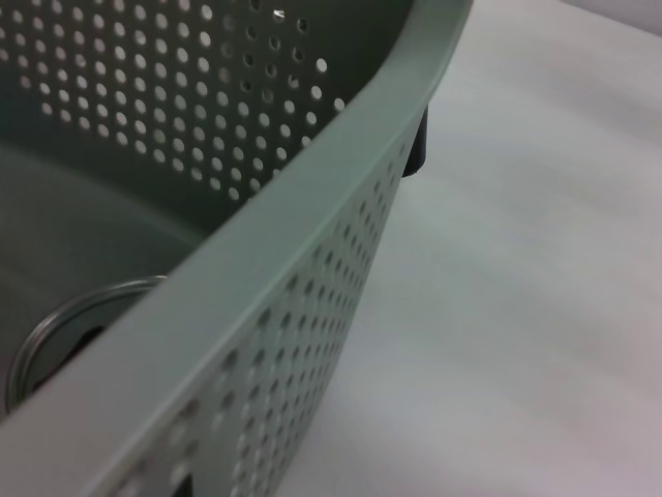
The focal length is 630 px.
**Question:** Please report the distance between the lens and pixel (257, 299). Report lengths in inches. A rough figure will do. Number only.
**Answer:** 3

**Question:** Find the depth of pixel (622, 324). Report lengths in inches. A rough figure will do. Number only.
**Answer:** 12

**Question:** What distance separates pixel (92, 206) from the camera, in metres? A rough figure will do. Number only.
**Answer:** 0.30

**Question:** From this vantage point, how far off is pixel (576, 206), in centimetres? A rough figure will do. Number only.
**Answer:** 38

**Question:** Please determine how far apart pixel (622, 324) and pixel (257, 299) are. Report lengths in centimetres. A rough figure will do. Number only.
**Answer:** 29

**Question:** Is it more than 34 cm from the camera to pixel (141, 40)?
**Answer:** No.

